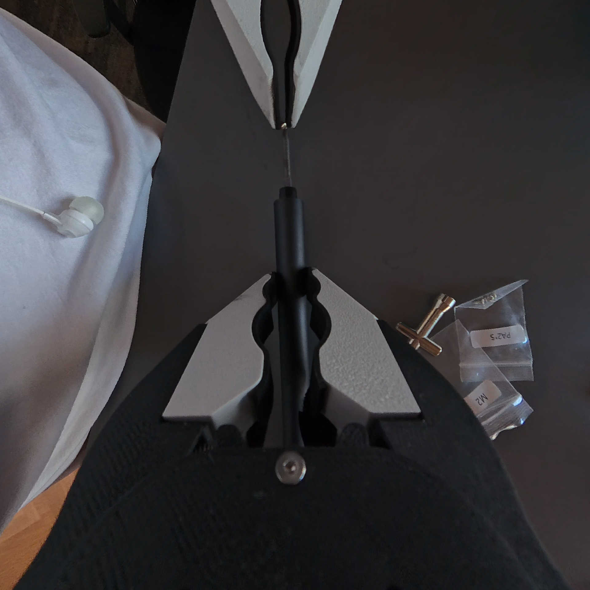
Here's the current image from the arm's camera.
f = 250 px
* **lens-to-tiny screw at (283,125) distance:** 13.5 cm
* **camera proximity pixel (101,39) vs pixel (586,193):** pixel (586,193)
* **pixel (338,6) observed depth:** 10.1 cm
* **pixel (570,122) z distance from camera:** 14.6 cm
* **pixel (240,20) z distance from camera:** 9.7 cm
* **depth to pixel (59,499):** 120.1 cm
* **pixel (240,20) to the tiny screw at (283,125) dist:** 4.3 cm
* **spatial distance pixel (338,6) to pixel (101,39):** 199.9 cm
